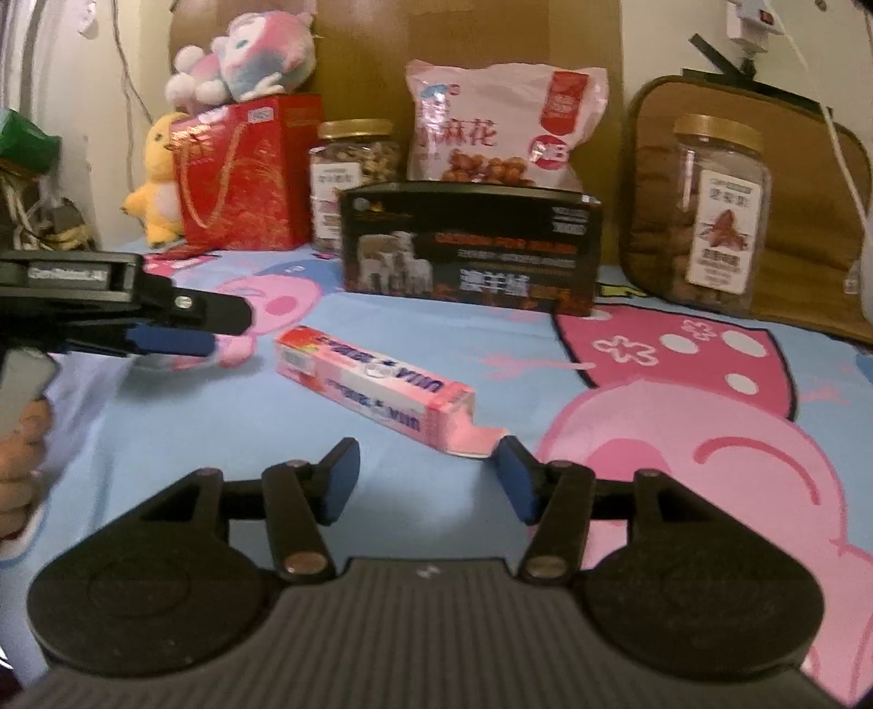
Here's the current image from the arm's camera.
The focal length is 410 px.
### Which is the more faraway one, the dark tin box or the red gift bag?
The red gift bag

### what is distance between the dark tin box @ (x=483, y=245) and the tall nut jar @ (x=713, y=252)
19.8 cm

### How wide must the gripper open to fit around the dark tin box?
8.7 cm

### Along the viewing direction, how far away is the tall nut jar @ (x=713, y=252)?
26.8 cm

